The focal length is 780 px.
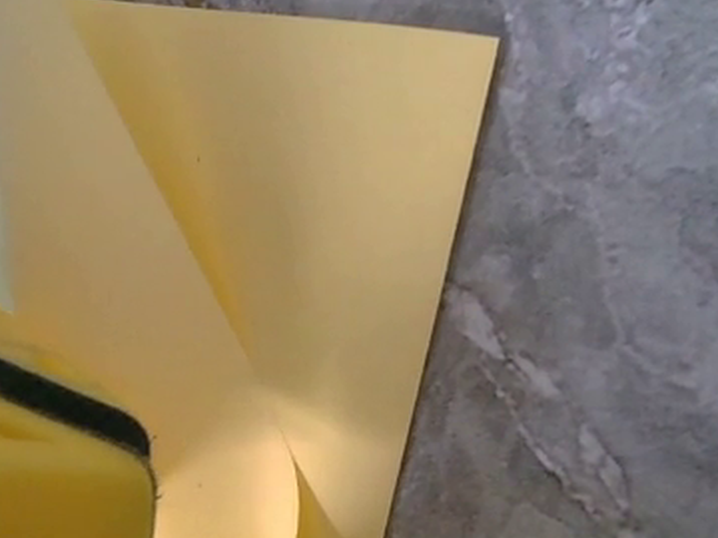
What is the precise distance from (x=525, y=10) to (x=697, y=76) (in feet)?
0.055

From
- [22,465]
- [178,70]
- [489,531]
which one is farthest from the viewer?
[178,70]

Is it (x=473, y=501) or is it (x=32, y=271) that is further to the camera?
(x=32, y=271)

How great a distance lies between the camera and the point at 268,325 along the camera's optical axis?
3.69 inches

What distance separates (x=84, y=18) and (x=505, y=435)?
3.24 inches

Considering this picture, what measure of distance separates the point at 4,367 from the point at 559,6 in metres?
0.063

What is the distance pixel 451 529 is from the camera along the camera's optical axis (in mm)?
81

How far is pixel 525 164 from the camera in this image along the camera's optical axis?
76 mm

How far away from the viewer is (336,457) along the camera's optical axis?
8.9 cm

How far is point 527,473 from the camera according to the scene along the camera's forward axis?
0.250 ft

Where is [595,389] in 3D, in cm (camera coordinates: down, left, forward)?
(1.1, -2.1, 7.2)

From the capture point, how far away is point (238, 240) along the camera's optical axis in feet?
0.314

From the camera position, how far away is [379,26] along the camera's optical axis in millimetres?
84

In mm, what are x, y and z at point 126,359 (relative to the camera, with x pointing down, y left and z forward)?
(13, 33, 107)

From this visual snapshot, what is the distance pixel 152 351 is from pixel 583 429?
0.191 ft

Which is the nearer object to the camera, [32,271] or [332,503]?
[332,503]

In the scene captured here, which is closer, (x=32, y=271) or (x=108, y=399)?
(x=108, y=399)

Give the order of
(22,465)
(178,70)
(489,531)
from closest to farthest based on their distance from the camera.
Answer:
1. (22,465)
2. (489,531)
3. (178,70)

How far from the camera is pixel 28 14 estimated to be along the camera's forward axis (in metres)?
0.119

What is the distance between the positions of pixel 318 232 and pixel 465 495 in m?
0.033

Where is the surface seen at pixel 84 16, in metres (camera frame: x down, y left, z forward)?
(-0.036, 0.039, 0.111)

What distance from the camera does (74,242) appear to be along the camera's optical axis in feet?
0.369
